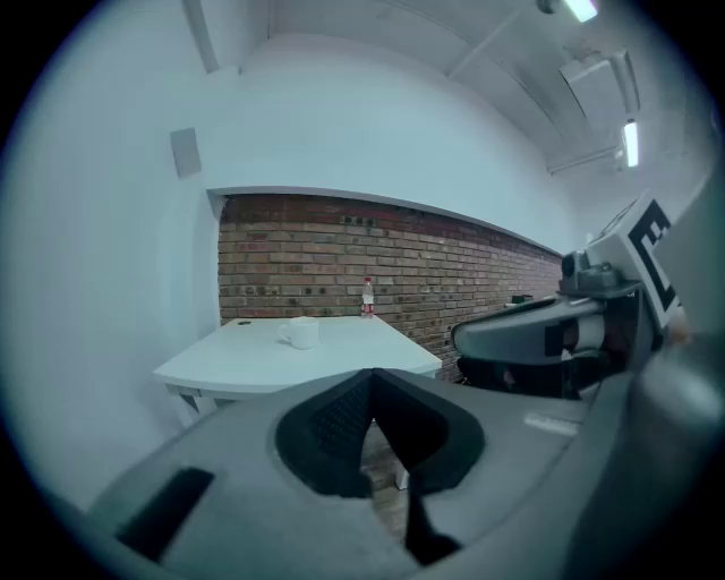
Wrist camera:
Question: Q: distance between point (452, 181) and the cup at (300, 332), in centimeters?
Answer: 125.3

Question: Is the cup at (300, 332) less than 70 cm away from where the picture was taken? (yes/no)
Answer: Yes

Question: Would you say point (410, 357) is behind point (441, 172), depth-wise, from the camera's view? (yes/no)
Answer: No

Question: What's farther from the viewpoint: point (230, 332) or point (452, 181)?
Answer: point (452, 181)

